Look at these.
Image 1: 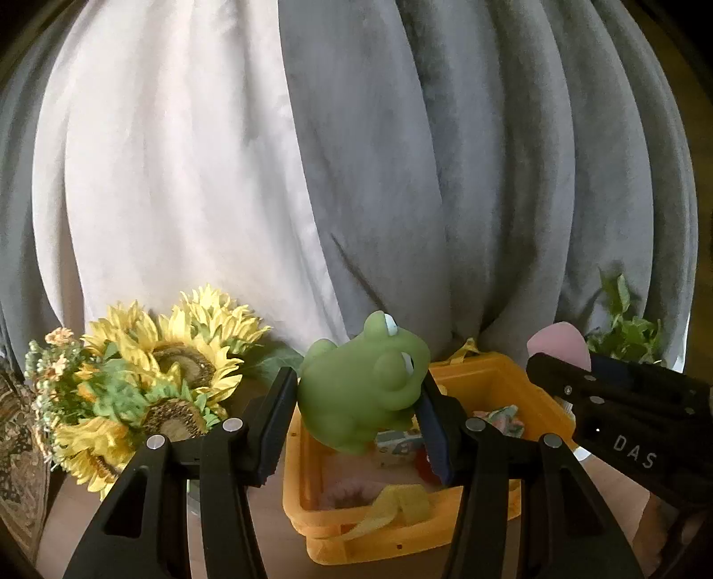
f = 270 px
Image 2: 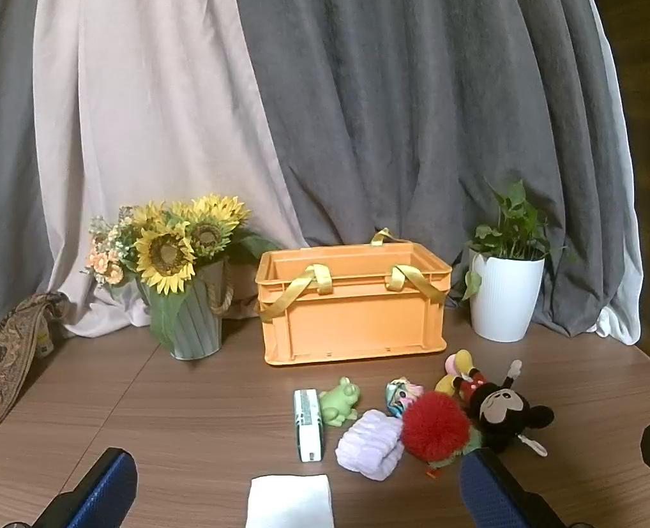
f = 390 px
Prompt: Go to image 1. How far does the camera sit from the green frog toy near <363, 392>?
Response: 0.090 m

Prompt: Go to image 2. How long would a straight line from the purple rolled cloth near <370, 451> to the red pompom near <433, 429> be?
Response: 0.069 m

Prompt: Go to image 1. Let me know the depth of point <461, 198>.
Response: 0.270 m

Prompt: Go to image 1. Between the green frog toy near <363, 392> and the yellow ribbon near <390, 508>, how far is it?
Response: 0.131 m

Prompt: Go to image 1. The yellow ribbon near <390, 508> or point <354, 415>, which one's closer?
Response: Point <354, 415>

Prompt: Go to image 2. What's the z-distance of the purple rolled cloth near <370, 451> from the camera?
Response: 0.353 m

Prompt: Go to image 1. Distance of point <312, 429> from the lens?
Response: 0.102 m

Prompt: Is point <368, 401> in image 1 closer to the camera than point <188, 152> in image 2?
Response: Yes

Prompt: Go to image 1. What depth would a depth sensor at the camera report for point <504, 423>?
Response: 0.261 m

